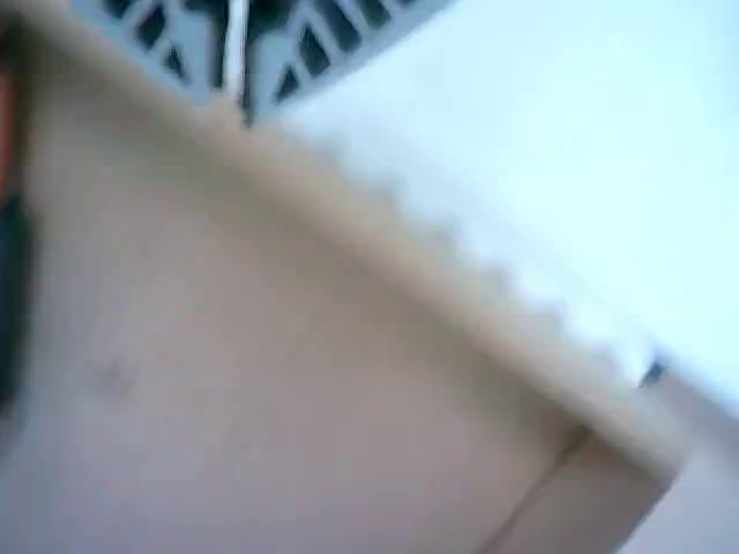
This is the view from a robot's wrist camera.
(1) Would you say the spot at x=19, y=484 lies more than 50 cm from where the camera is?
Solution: No.
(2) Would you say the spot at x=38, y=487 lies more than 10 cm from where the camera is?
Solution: Yes.
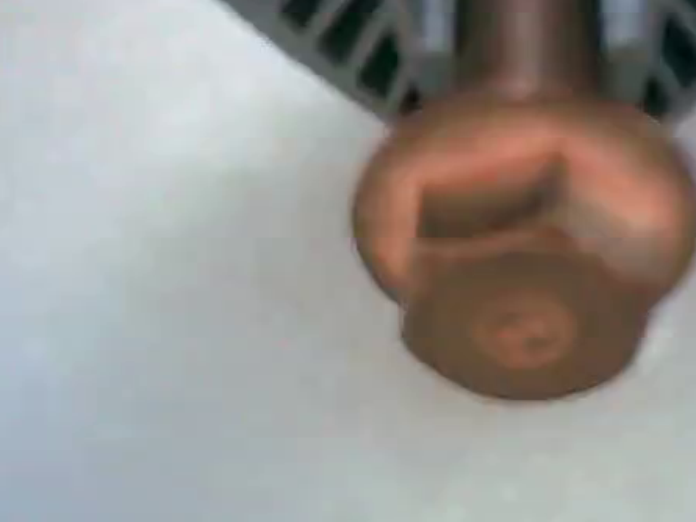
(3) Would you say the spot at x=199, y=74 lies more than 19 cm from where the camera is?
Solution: No.
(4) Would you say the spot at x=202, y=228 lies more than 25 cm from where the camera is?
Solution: No.
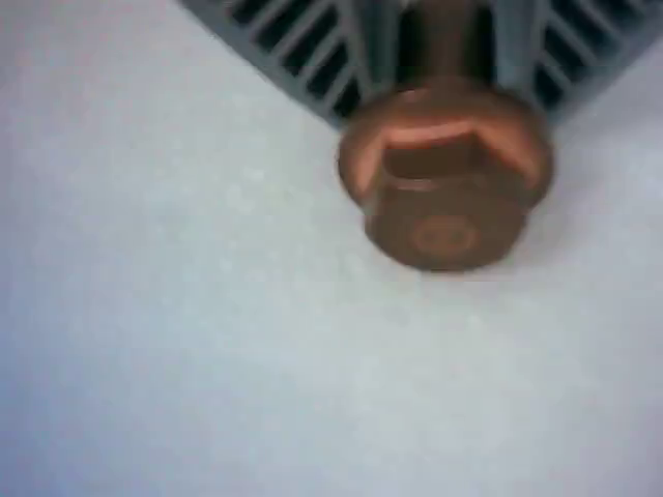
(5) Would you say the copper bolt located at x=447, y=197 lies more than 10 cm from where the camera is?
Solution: No.
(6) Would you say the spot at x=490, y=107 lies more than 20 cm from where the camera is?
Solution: No.
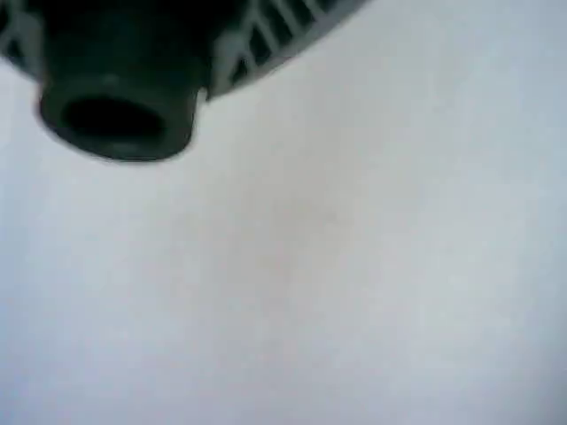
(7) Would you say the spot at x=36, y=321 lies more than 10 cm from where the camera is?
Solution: Yes.
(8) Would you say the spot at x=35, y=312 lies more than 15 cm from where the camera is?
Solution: Yes.
